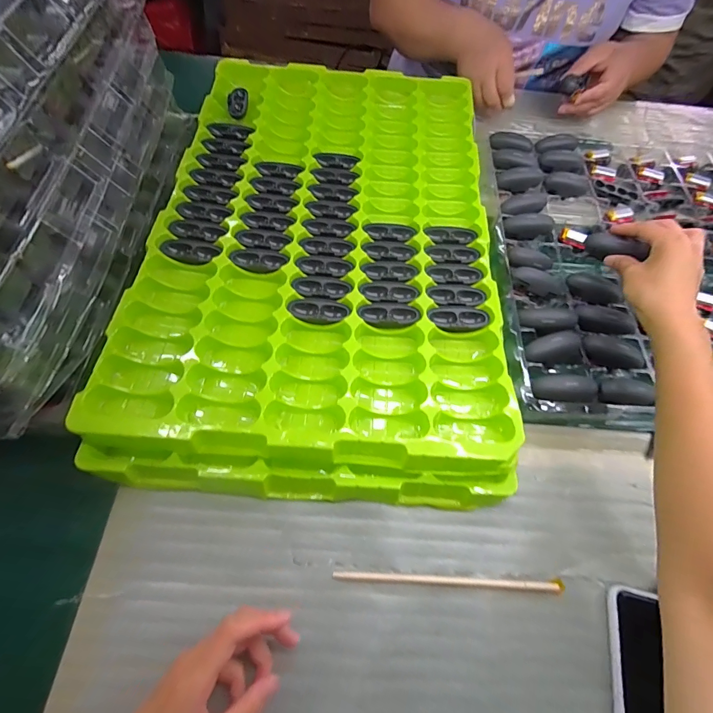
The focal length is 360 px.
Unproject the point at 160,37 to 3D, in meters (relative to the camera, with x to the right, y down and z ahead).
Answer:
(-0.677, -1.104, 1.229)

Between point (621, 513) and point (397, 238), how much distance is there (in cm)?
37.0

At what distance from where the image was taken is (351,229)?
443mm

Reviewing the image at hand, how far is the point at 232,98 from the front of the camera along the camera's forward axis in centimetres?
51.8

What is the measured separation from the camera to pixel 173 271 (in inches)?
15.85

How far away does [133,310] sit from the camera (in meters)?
0.358

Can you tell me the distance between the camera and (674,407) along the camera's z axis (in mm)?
277

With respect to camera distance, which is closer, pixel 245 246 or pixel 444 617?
pixel 444 617

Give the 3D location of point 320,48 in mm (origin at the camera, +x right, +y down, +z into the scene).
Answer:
(-149, -1292, 1490)

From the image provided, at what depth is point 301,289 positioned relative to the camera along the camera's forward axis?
40.2 cm

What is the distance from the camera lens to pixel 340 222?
1.470ft

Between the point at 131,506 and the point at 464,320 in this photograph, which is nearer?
the point at 131,506

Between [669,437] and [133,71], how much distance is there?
63.6 cm

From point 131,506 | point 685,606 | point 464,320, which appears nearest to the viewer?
point 685,606

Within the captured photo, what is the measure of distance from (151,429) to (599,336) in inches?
18.68

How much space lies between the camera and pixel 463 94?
53.4 cm

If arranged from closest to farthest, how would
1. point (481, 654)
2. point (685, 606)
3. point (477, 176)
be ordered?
1. point (685, 606)
2. point (481, 654)
3. point (477, 176)

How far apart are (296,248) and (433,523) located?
322 mm

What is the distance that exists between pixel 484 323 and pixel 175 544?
14.47 inches

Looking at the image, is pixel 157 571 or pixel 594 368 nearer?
pixel 157 571

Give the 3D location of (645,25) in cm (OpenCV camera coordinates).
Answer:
(50.5, -57.9, 62.1)

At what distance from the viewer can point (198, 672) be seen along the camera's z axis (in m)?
0.229

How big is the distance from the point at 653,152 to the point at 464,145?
12.67 inches
